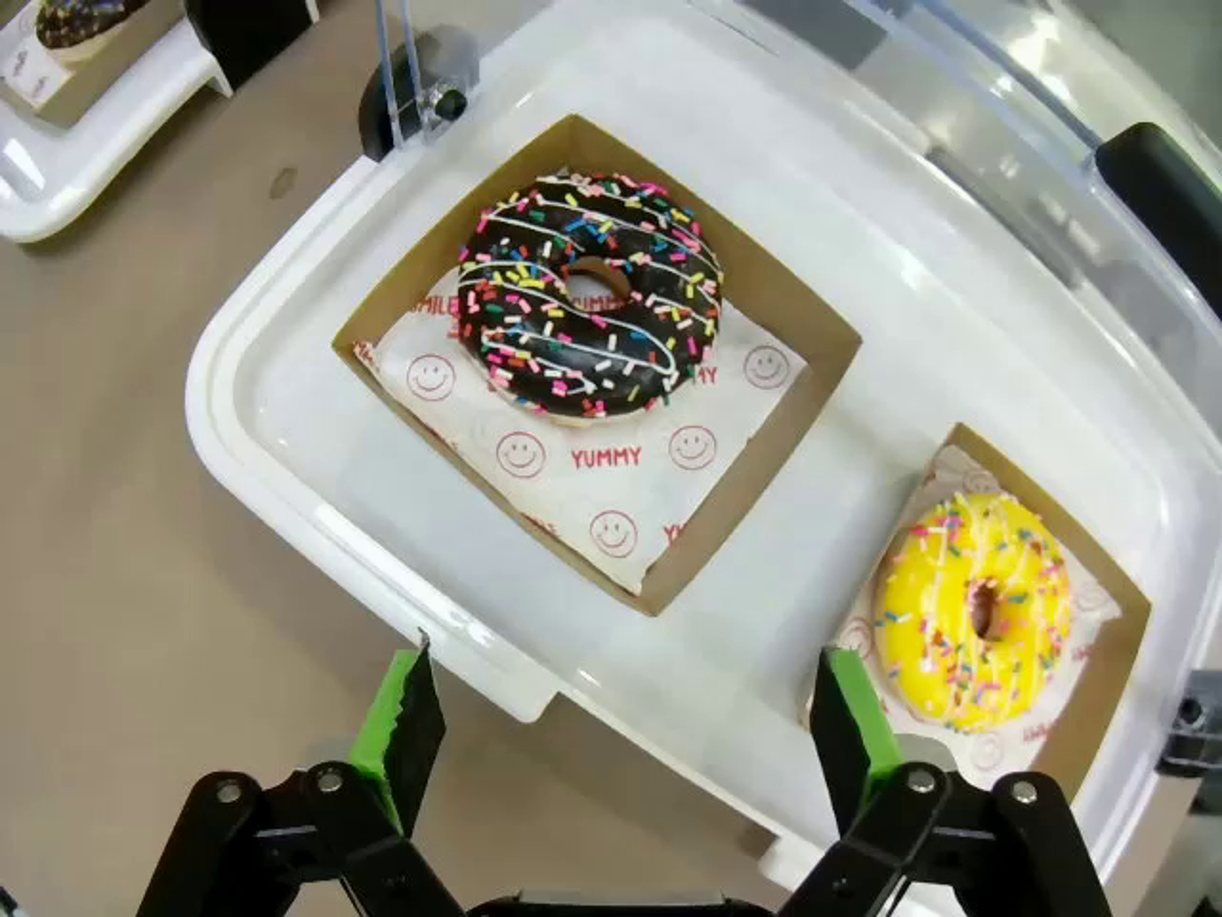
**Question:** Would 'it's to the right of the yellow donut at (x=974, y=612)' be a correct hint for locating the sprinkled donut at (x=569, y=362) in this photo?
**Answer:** no

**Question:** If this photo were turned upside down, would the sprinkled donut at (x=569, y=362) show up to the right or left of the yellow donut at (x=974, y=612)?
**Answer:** right

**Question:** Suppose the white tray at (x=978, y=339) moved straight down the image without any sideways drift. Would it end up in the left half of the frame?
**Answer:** no

